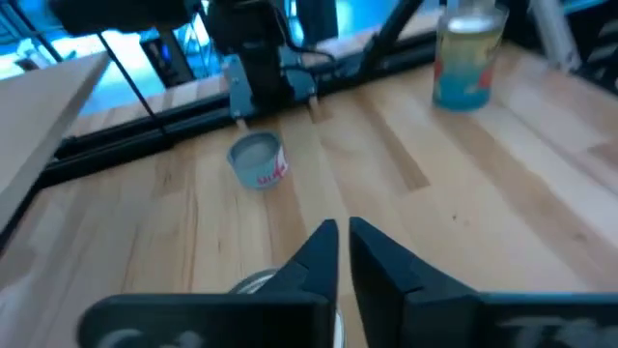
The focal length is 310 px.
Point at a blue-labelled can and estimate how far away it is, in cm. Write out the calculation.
Pixel: (470, 27)
Edge pixels: (437, 51), (493, 63)
Size in pixels = sqrt((493 - 437)^2 + (63 - 51)^2) = 57 px
Physical size: about 6.1 cm
Depth = focal length * physical size / size in pixels = 310 * 6.1 / 57 = 33.2 cm
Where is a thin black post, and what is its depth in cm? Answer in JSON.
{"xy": [155, 119], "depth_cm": 43.8}
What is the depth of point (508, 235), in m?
0.255
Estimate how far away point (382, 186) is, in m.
0.318
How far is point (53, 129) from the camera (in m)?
0.233
